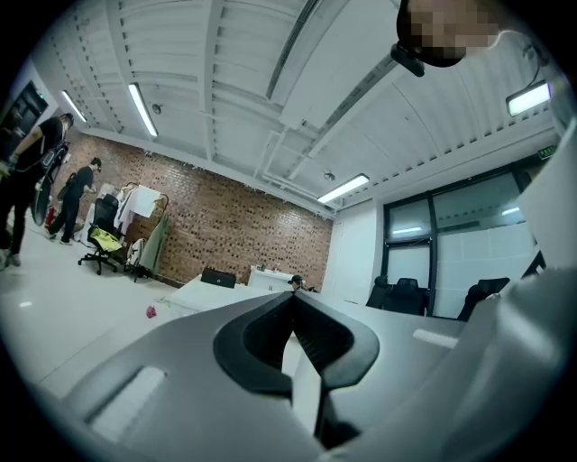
- Tell me which of the spot at (341, 284) and the spot at (253, 278) sits nearer to the lens.
- the spot at (253, 278)
- Check which of the spot at (398, 285) and the spot at (381, 248) is farther from the camera.
- the spot at (381, 248)
- How far would I have to move to get from the spot at (253, 278) to the spot at (341, 284) in a straight line?
- 1.75 m
- Judging from the image, how far is the spot at (381, 248) from the spot at (398, 285)?
- 1.04 m
- Let me know the depth of the spot at (346, 287).
- 2.42 m
- How far back from the lens is the spot at (270, 195)?
- 2.93 m
- Estimate, in the real 3D scene, the distance from the spot at (270, 195) to the spot at (346, 287).
- 2.49 m
- camera to the spot at (198, 159) distance pls
- 2.37 m
